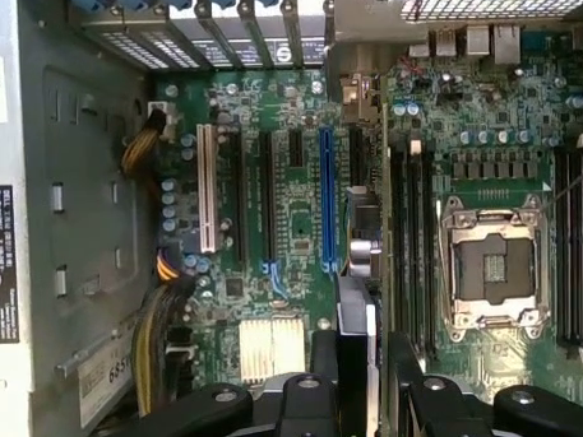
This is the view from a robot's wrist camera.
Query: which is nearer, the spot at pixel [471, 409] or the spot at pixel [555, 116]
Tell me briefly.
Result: Looks like the spot at pixel [471, 409].
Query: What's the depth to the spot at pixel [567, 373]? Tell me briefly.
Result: I'd estimate 348 millimetres.
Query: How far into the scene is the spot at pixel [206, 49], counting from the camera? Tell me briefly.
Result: It's about 292 millimetres away.
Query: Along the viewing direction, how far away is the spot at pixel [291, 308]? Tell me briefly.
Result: Maybe 354 millimetres.
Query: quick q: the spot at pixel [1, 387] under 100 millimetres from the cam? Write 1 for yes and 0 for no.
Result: 0
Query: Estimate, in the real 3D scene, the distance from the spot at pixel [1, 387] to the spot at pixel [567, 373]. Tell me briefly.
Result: Around 343 millimetres, point to point.
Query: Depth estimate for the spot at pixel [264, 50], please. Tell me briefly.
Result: 298 millimetres from the camera.
